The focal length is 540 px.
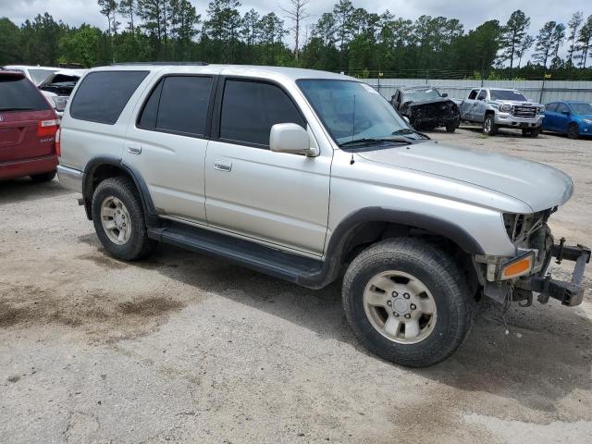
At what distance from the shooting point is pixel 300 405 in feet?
10.2

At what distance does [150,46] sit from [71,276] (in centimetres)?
7445

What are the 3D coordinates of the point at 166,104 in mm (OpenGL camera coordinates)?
(-1134, 1036, -4762)

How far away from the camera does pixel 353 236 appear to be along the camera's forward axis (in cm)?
374

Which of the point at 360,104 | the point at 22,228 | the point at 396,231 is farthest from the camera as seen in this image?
the point at 22,228

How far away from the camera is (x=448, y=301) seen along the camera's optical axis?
3.26m

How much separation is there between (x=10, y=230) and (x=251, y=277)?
331 cm

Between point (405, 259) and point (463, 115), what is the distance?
2149cm

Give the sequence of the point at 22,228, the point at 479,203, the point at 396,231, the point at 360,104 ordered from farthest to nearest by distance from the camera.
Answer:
1. the point at 22,228
2. the point at 360,104
3. the point at 396,231
4. the point at 479,203

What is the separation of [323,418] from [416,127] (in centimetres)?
1867

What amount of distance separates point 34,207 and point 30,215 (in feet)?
1.39

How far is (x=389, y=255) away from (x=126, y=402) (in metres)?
1.79

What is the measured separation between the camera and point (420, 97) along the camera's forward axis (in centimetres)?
2066

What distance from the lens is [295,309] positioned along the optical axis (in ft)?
14.5

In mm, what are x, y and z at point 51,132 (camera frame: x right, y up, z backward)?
(-3632, 1325, -8047)

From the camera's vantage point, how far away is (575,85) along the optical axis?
31.3 m

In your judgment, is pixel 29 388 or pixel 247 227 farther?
pixel 247 227

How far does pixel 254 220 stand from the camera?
4.16m

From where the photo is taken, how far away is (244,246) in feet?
14.4

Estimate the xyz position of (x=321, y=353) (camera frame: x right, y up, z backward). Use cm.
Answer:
(17, -91, -372)

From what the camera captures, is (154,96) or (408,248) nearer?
(408,248)

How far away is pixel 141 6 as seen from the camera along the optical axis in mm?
75000
